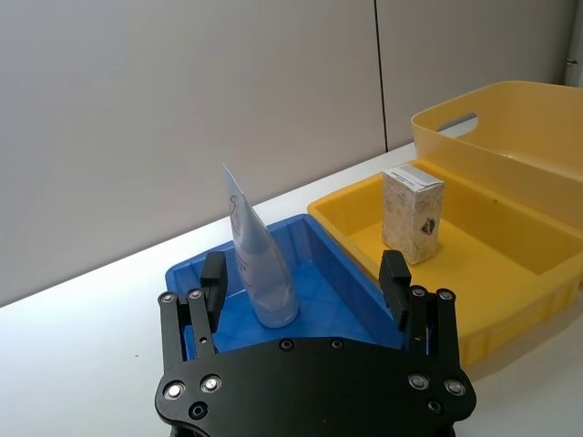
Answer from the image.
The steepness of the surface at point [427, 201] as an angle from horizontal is 89°.
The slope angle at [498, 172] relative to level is 87°.
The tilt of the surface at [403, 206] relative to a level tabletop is 87°.
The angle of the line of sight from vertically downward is 56°.
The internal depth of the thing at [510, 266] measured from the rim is 7.0 cm.
